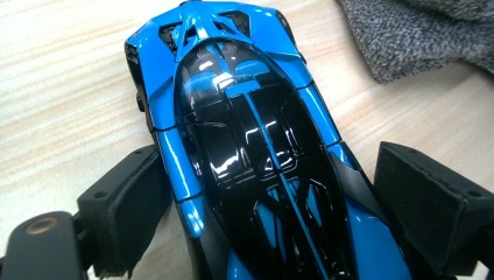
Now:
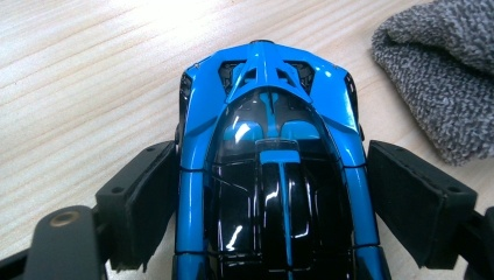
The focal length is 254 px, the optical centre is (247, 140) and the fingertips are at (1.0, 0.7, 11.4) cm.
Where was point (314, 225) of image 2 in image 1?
[281, 120]
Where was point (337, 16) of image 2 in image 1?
out of view
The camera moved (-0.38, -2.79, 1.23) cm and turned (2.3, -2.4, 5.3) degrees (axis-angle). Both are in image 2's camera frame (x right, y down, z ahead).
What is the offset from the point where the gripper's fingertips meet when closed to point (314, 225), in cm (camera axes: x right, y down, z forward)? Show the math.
Match in image 1: (281, 120)
Lens distortion: small
Corrected for the turn = (281, 120) rotated by (-2.3, 2.4, -5.3) degrees = (290, 127)
Disparity in y = 127 - 225 = -98 px
Pixels from centre = 127 - 140 = -13 px
Depth = (focal length * move down - pixels from centre * move ahead) / disparity = (254 * (-2.79) - (-13) * 1.23) / (-98) = (-708.66 - (-15.99)) / (-98) = -692.67 / (-98) = 7.1 cm
Right of the camera = (x - centre x) * depth / focal length = (314 - 247) * 7.1 / 254 = 1.9 cm
Down from the camera = (y - centre y) * depth / focal length = (225 - 140) * 7.1 / 254 = 2.4 cm
Offset = (right, down, depth) - fingertips = (1.9, 2.4, 7.1) - (1.0, 0.7, 11.4) = (0.9, 1.7, -4.3) cm
If I closed now, would that point be between the fingertips? maybe
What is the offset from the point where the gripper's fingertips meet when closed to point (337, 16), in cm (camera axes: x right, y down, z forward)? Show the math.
Match in image 1: out of view, so can't triangulate
Depth by eye ≈ 14.4 cm
Right of the camera = (x - centre x) * depth / focal length = (337 - 247) * 14.4 / 254 = 5.1 cm
Down from the camera = (y - centre y) * depth / focal length = (16 - 140) * 14.4 / 254 = -7.0 cm
Offset = (right, down, depth) - fingertips = (5.1, -7.0, 14.4) - (1.0, 0.7, 11.4) = (4.1, -7.7, 3.0) cm
If I closed now, would that point be between the fingertips? no
